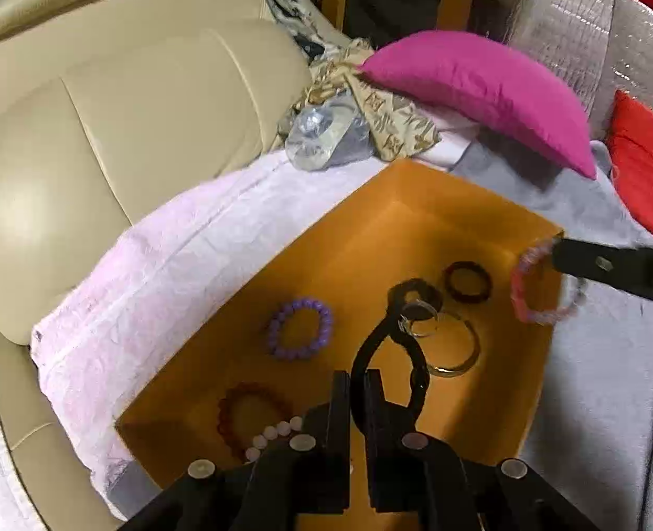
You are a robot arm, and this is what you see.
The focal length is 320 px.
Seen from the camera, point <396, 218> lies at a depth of 14 inches.
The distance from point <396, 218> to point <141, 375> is 12 inches.
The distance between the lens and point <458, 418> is 8 inches.
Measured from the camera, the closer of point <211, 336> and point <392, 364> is point <211, 336>.
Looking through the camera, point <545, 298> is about 9 inches away.
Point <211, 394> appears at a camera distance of 8 inches.
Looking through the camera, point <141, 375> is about 9 inches away.
